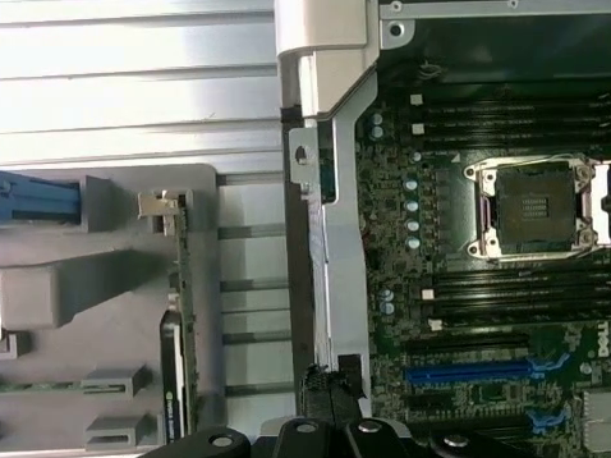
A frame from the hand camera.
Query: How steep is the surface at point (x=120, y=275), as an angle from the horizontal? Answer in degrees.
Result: 86°.
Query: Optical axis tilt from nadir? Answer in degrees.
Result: 2°.
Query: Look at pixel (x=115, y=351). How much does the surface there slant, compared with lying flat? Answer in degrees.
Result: 2°.
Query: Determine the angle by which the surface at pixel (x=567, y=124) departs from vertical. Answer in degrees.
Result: 88°.
